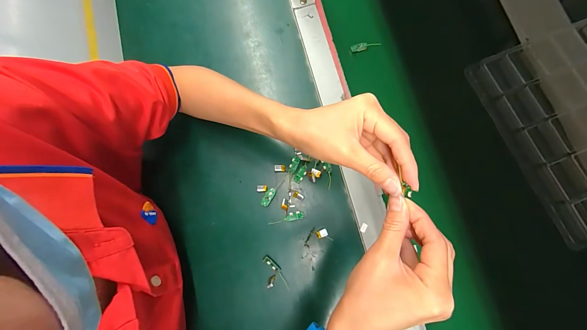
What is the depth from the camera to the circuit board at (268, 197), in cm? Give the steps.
Edge pixels: (274, 188), (262, 206)
Physical span across the view ≈ 3.1 cm
Span in the image = sqrt((274 - 262)^2 + (206 - 188)^2) = 22 px
Focal length ≈ 260 px
Distance from the camera = focal length * physical span / span in the image = 260 * 3.1 / 22 = 36.6 cm
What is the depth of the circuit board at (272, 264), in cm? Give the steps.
Edge pixels: (263, 257), (280, 271)
Physical span across the view ≈ 3.1 cm
Span in the image = sqrt((280 - 263)^2 + (271 - 257)^2) = 22 px
Distance from the camera = focal length * physical span / span in the image = 260 * 3.1 / 22 = 36.6 cm
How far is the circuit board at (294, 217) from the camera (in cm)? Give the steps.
Edge pixels: (283, 219), (303, 216)
Physical span across the view ≈ 3.0 cm
Span in the image = sqrt((303 - 283)^2 + (219 - 216)^2) = 20 px
Distance from the camera = focal length * physical span / span in the image = 260 * 3.0 / 20 = 39.0 cm
